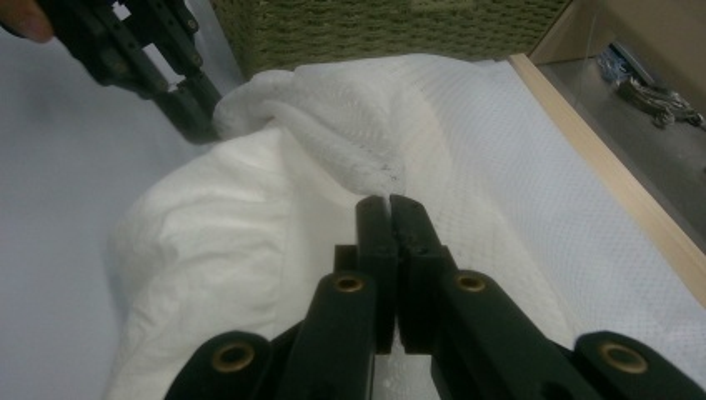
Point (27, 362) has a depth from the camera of 0.189 m.
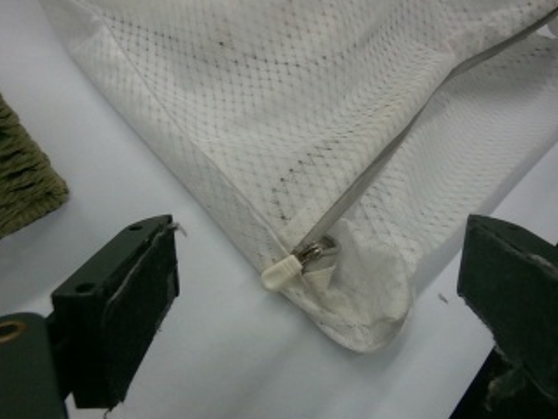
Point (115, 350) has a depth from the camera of 0.071 m.
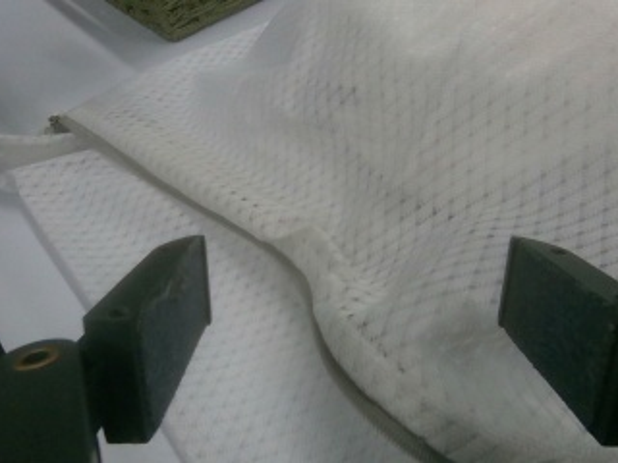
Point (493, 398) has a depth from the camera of 0.134 m.
